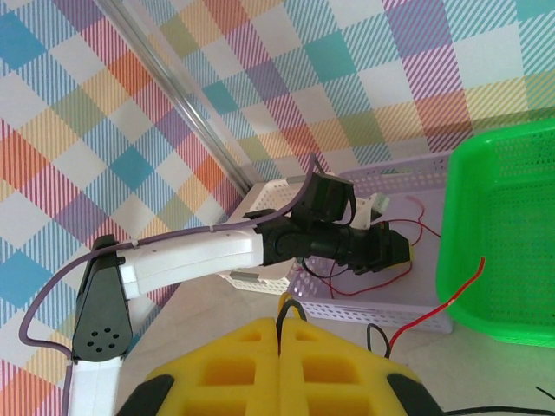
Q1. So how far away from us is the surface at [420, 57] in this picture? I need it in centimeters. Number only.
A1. 59.6

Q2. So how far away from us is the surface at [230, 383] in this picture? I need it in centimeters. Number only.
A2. 7.4

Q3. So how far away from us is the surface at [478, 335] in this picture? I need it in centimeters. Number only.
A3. 45.9

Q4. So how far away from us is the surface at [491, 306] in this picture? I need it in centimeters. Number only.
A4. 47.3

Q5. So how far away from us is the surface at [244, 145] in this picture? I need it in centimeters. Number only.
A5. 101.3

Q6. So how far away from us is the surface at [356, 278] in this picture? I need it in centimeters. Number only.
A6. 62.4

